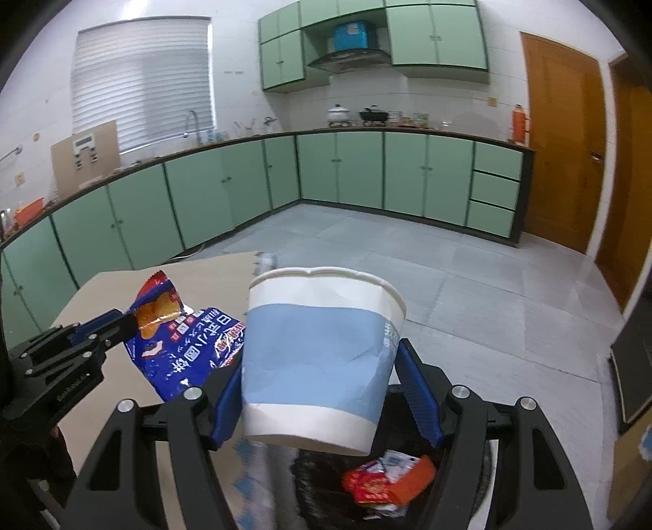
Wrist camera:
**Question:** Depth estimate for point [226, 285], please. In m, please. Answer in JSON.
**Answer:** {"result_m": 0.39}

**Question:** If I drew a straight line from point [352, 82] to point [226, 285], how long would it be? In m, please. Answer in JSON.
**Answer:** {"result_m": 2.65}

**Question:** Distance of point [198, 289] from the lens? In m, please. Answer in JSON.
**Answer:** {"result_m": 0.39}

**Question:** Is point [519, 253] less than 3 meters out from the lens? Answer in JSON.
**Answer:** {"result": true}

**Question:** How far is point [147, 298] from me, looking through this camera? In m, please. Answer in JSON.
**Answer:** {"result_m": 0.17}

